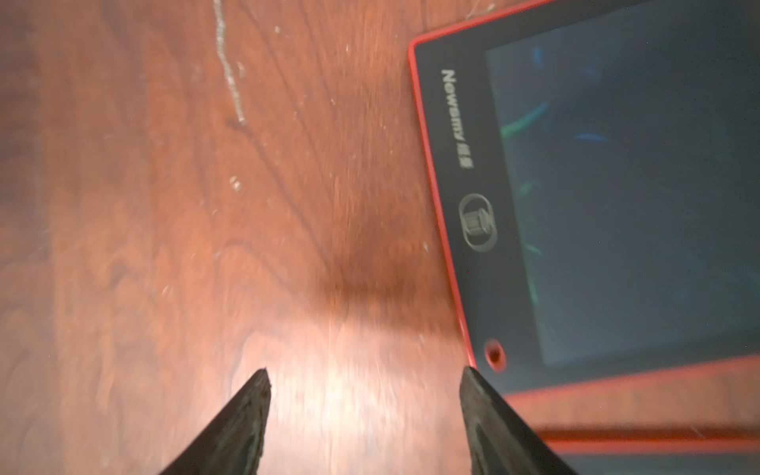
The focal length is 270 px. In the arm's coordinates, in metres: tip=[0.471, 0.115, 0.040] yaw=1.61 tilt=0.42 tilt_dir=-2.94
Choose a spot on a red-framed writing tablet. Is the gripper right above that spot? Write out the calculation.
Red-framed writing tablet: pixel (616, 184)
Where the gripper would land: (374, 353)
Offset right in the image ≈ 0.096 m
Offset up in the image ≈ 0.070 m
Image right, in the arm's axes = (cos(yaw), sin(yaw)) = (cos(1.61), sin(1.61)) = (-0.039, 0.999)
Image up, in the arm's axes = (-sin(yaw), cos(yaw)) = (-0.999, -0.039)
Move = offset right · image right + offset up · image up = 0.096 · (-0.039, 0.999) + 0.070 · (-0.999, -0.039) = (-0.074, 0.093) m
New position = tip + move = (0.471, 0.115) + (-0.074, 0.093) = (0.397, 0.208) m
Distance to move = √((-0.074)² + 0.093²) = 0.119 m
Lined up (within 0.02 m)? 0.119 ≥ 0.02, so no
